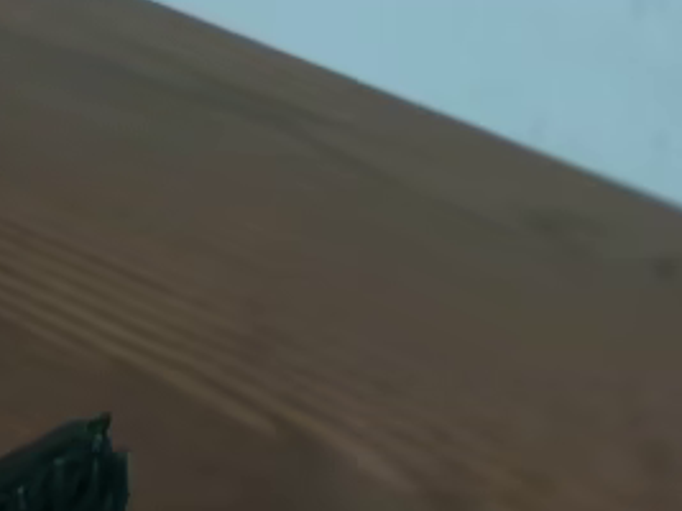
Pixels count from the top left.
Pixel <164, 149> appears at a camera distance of 0.508 m.
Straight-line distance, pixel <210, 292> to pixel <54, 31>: 0.282 m.
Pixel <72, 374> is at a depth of 0.360 m.
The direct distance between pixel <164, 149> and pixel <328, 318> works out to 0.161 m.
